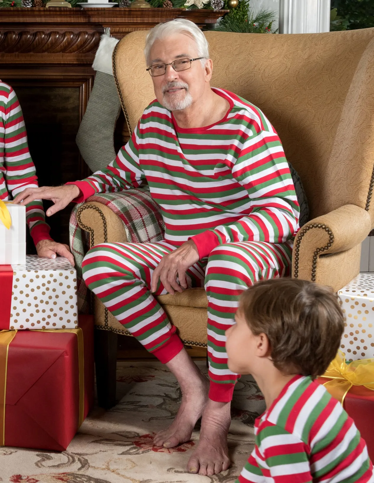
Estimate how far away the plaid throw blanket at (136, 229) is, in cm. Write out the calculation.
Opposite edges: (92, 196), (92, 312)
Physical size ≈ 34.1 cm
Size in the image = 312 − 196 = 116 px
Focal length ≈ 1280 px
Distance from the camera = focal length × physical size ÷ size in the image = 1280 × 34.1 ÷ 116 = 376.3 cm
